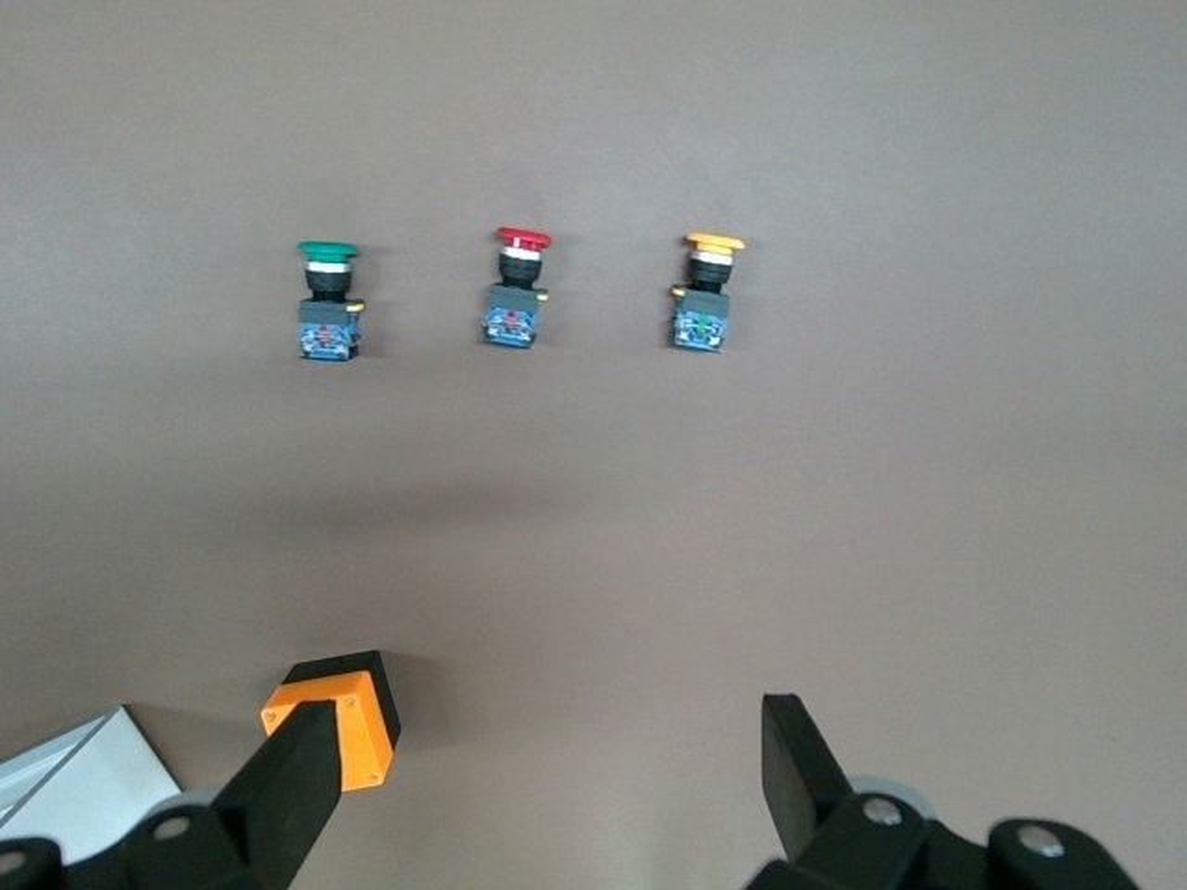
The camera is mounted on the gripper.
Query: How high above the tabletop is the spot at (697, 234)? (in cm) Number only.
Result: 2.3
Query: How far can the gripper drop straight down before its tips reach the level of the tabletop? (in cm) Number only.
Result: 37.3
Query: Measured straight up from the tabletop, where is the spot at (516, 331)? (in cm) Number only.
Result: 2.6
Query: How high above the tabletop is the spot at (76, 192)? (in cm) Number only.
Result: 0.0
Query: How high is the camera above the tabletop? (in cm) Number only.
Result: 51.9
